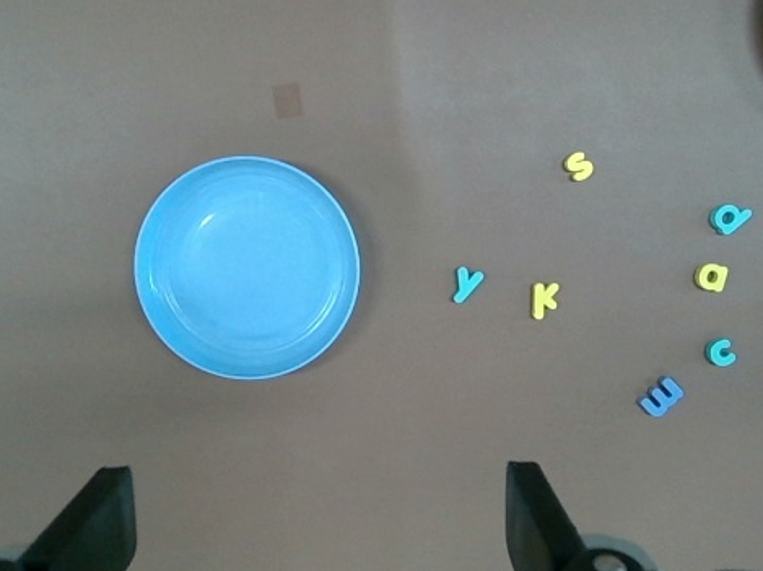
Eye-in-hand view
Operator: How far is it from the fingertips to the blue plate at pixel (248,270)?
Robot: Measured from the fingertips, the blue plate at pixel (248,270) is 41.9 cm away.
